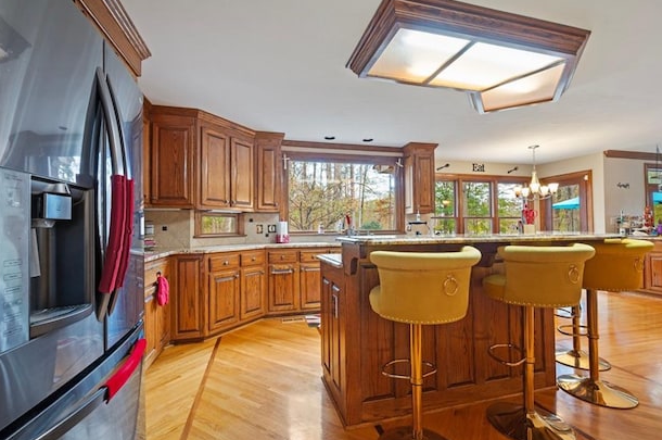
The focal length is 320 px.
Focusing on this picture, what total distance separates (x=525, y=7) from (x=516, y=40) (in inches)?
7.1

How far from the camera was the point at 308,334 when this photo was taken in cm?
343

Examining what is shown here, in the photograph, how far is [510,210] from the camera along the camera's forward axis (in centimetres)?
671

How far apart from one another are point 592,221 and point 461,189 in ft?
7.88

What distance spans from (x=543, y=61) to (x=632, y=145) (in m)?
4.89

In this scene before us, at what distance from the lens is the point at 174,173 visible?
331 cm

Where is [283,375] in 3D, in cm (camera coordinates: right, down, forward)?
(-38, 123, 249)

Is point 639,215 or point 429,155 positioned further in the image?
point 639,215

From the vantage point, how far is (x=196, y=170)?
3402mm

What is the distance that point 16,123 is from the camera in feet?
2.17

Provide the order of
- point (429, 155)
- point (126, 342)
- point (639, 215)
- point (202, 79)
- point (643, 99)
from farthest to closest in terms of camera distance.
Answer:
point (639, 215) > point (429, 155) > point (643, 99) > point (202, 79) > point (126, 342)

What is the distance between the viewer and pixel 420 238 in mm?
1875

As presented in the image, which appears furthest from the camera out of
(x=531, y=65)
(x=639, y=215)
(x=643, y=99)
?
(x=639, y=215)

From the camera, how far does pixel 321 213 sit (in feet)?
16.3

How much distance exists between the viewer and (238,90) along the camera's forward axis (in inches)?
116

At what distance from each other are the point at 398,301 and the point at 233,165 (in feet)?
9.83

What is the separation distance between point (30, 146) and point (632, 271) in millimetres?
3064

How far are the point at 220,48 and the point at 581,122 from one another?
439cm

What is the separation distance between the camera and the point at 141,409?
124cm

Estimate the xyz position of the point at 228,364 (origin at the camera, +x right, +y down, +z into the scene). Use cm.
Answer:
(-88, 124, 269)

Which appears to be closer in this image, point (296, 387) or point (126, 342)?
point (126, 342)

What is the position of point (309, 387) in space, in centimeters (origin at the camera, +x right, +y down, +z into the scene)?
(-16, 122, 231)

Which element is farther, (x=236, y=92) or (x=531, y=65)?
(x=236, y=92)
